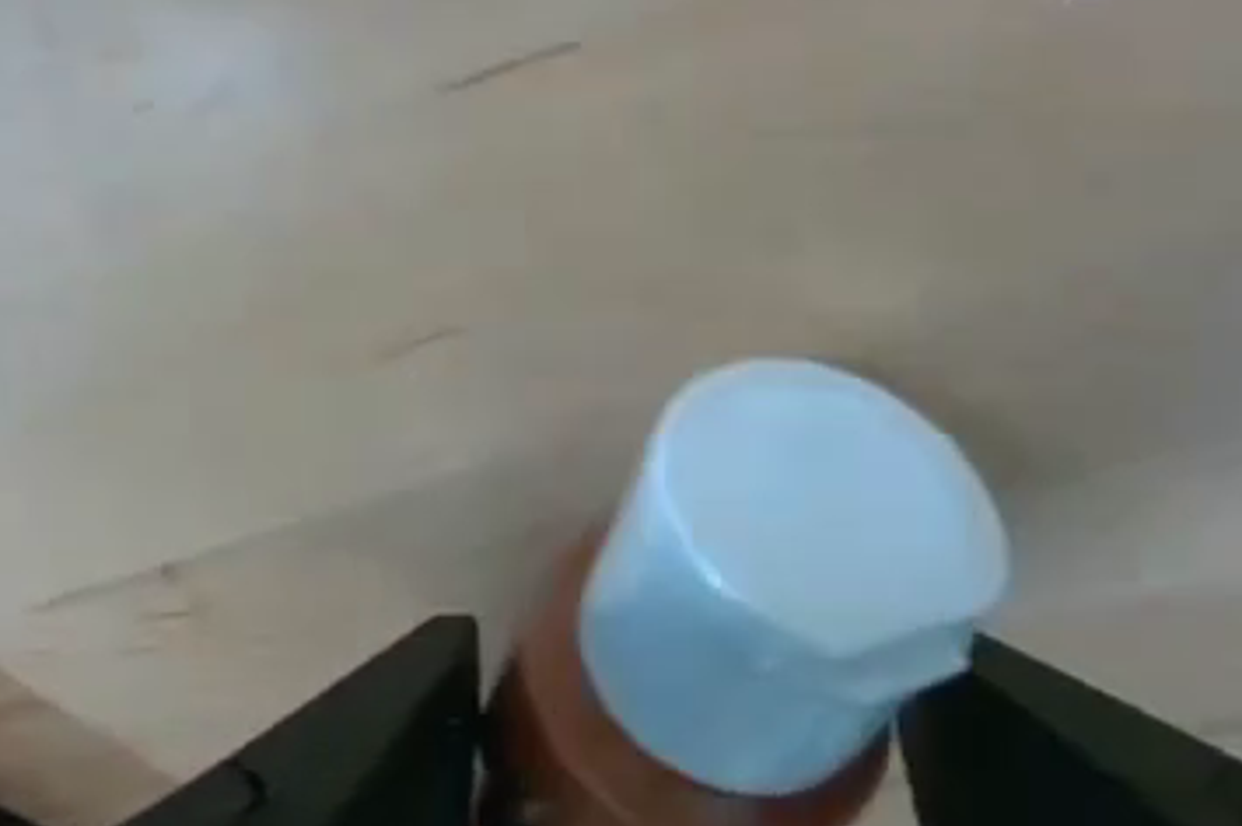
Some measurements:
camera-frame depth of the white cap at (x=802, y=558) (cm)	8
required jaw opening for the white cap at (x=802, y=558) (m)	0.03
